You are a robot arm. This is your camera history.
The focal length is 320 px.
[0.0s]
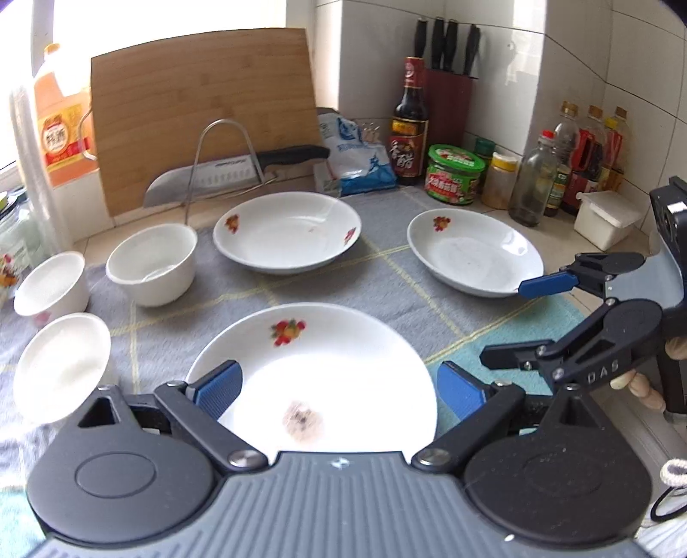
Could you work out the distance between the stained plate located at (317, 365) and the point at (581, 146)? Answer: Close to 65.5 cm.
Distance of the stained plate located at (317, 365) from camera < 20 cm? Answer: no
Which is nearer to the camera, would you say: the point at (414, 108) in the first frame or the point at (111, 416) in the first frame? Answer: The point at (111, 416) in the first frame is closer to the camera.
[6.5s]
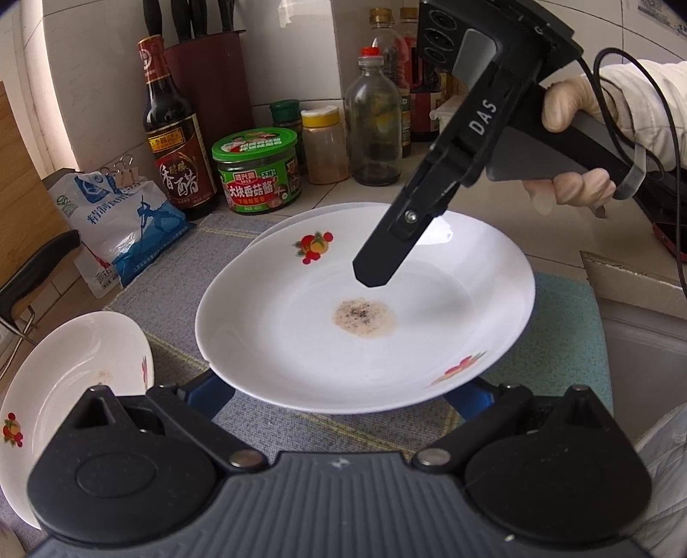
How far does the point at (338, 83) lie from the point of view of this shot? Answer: The point at (338, 83) sits about 35.4 cm away.
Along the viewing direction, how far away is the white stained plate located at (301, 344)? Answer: Close to 16.1 cm.
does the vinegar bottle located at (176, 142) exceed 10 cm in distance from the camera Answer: yes
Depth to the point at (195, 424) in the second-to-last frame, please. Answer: 6.9 cm or so.
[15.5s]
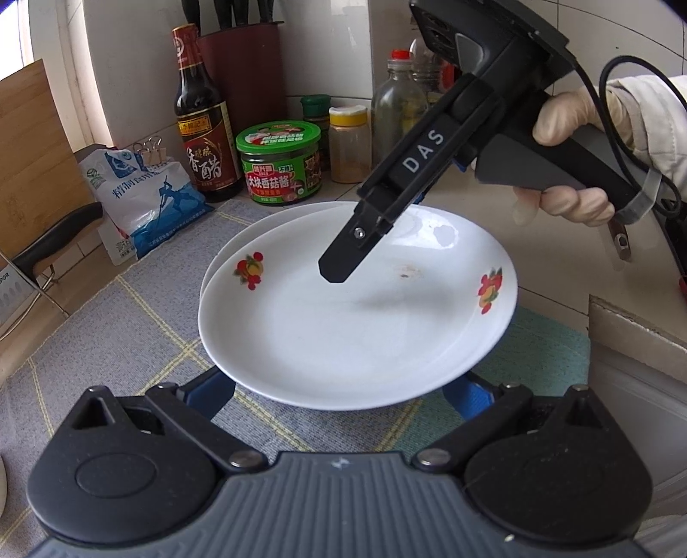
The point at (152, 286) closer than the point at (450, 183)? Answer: yes
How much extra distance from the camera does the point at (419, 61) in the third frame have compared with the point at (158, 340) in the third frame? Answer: 10.7 cm more distance.
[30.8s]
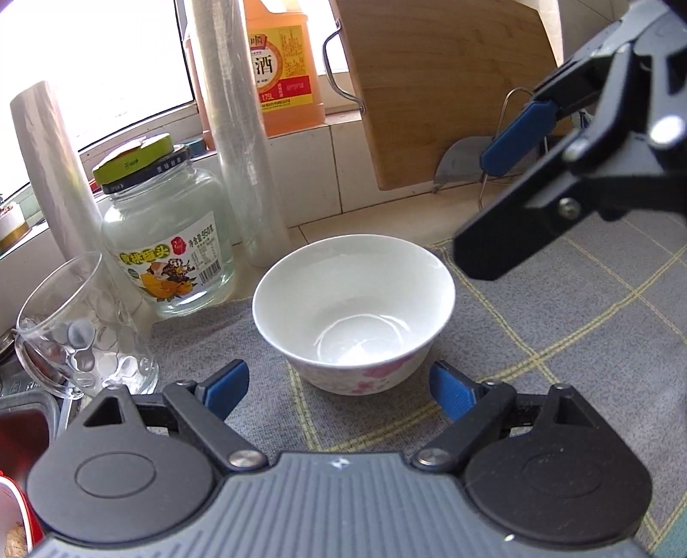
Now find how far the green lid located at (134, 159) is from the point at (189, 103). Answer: Somewhere around 23.8 cm.
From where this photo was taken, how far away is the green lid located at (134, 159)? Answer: The camera is 17.8 cm from the green lid located at (134, 159).
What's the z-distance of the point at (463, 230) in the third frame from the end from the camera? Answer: Maybe 18.4 cm.
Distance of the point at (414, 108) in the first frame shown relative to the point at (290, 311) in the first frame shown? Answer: approx 43.0 cm
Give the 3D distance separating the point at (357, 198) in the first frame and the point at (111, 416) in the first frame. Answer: They're about 48.3 cm apart.
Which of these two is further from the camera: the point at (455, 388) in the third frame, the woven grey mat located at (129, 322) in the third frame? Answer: The woven grey mat located at (129, 322) in the third frame, by depth.
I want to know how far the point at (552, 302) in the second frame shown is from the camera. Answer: Looks like 21.3 cm.
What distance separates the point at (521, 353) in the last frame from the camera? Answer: Roughly 18.1 cm.
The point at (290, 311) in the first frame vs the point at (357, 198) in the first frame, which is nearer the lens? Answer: The point at (290, 311) in the first frame is closer.
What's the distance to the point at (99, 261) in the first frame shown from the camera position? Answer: I'd estimate 37.0 cm.
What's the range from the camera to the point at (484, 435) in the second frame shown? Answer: Roughly 6.7 cm from the viewpoint.
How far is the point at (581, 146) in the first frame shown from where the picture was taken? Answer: Roughly 46.6 cm from the viewpoint.
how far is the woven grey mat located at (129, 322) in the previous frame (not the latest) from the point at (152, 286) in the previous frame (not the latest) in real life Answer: Just about 4.7 cm.
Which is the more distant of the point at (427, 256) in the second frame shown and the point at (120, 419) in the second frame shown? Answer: The point at (427, 256) in the second frame shown, it's more distant.
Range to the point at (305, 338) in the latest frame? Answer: It's roughly 19.9 cm from the lens.
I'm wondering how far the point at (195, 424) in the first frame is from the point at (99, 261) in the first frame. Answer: Just about 44.2 cm.
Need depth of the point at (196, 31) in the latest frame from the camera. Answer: About 16.8 cm.
